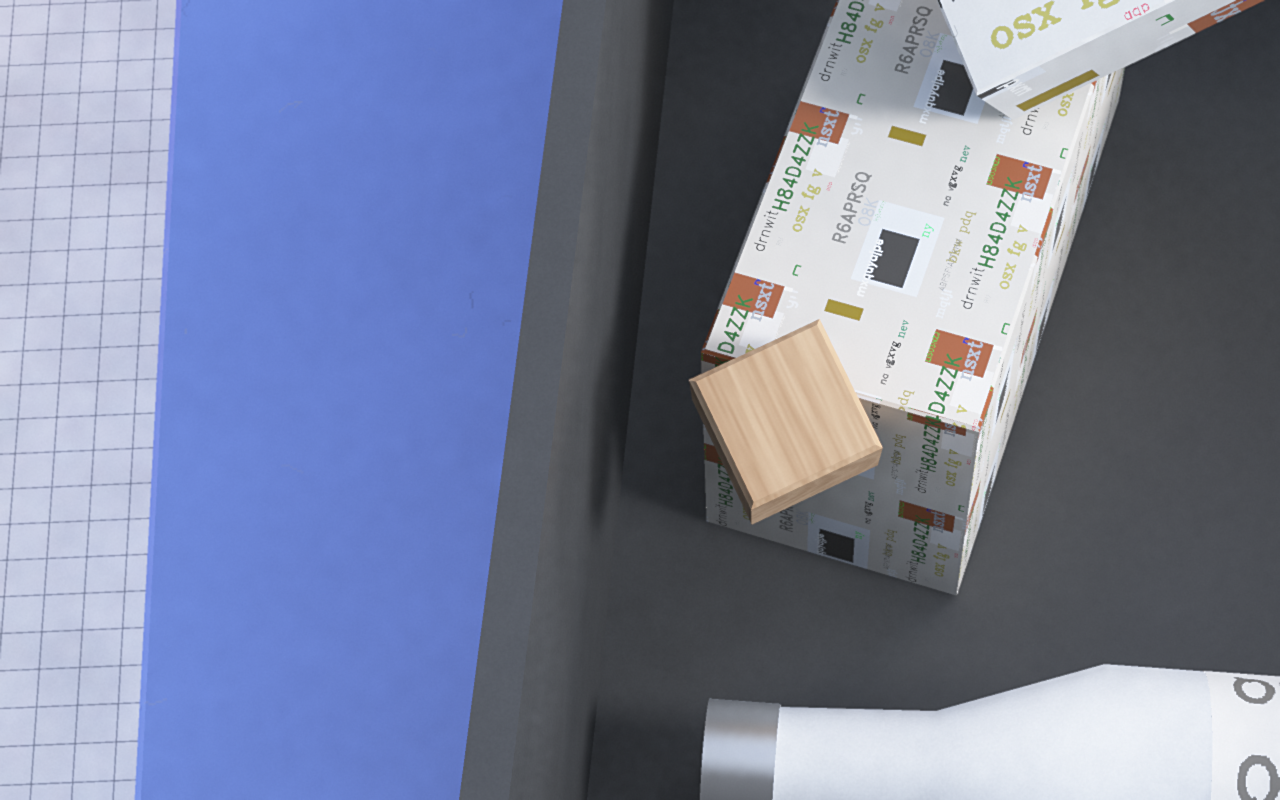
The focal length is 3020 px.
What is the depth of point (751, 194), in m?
0.830
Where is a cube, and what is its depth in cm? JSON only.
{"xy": [785, 421], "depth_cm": 66.7}
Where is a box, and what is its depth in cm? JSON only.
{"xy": [909, 278], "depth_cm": 71.0}
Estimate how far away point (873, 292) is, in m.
0.709
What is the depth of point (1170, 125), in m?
0.836
